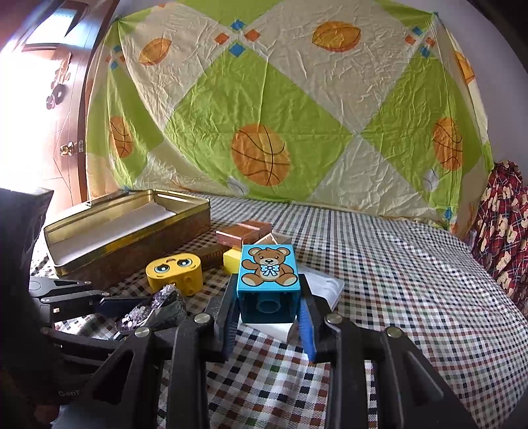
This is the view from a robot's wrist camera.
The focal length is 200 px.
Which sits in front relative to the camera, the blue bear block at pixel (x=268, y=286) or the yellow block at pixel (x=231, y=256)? The blue bear block
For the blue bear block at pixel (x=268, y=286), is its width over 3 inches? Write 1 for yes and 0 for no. 0
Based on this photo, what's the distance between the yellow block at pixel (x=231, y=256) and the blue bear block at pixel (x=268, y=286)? 0.14 meters
